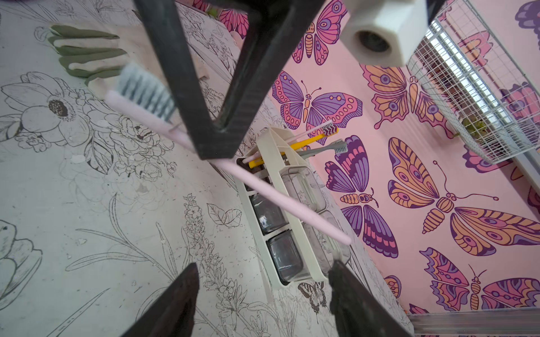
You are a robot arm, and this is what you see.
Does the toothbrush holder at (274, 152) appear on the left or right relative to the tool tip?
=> Right, that's it.
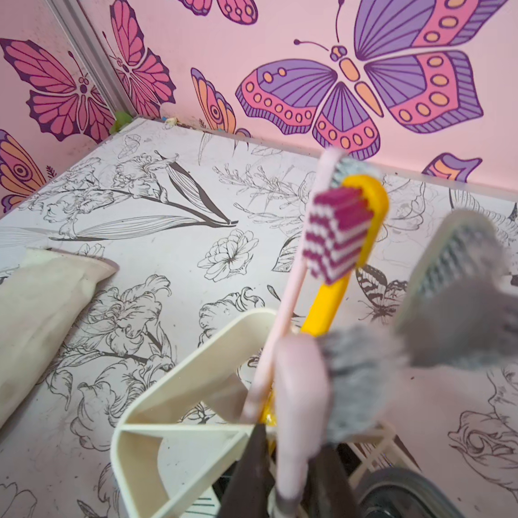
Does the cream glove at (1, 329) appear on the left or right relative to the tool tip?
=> Left, that's it.
